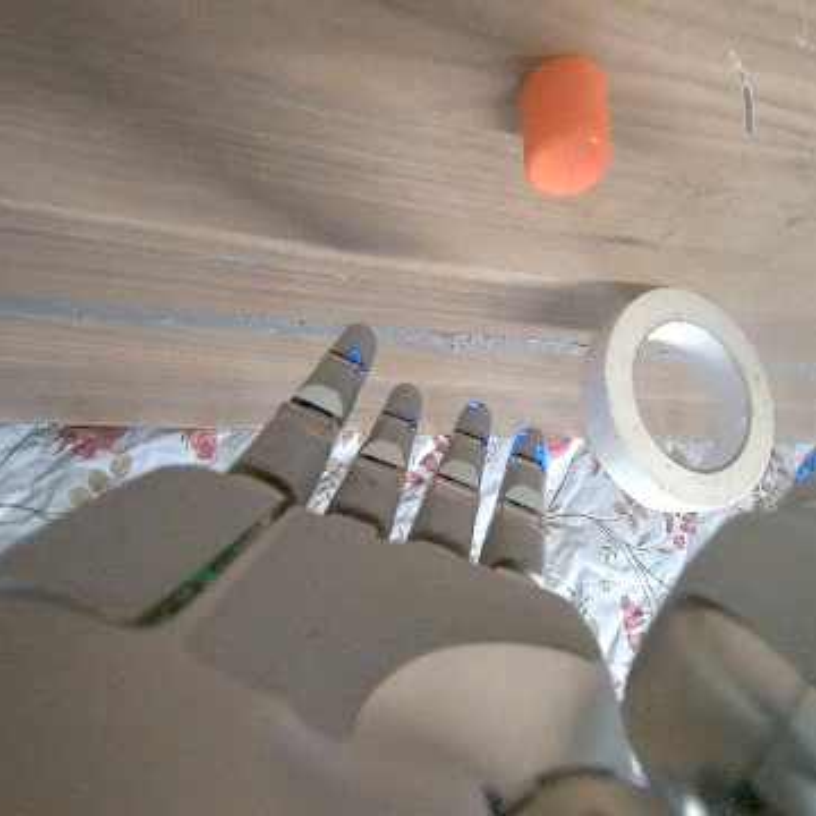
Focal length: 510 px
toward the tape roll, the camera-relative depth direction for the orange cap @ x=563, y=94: farther
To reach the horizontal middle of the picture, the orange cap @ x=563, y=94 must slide left.
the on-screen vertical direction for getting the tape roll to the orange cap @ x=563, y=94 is up
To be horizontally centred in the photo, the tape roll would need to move left.
